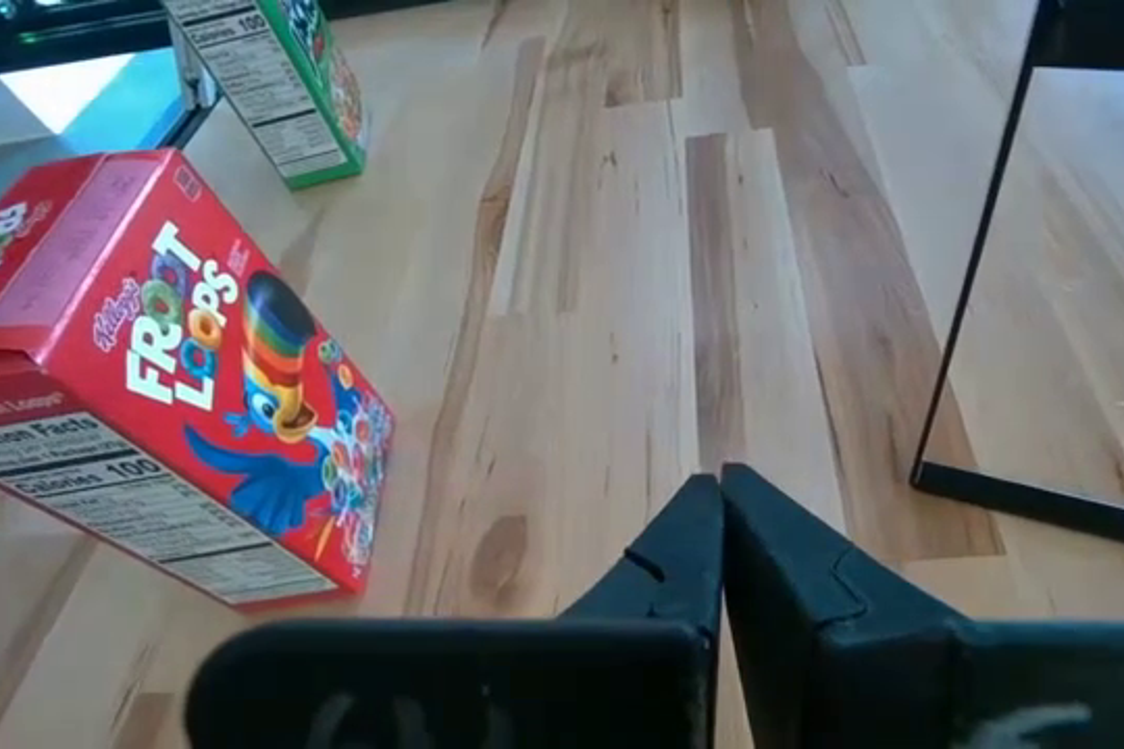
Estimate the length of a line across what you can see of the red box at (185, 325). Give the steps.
True size ~ 11.7 cm
Edges: (185, 159), (185, 581)
Apparent size = 581 - 159 = 422 px
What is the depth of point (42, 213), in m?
0.148
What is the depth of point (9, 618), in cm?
22.8
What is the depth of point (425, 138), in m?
0.384
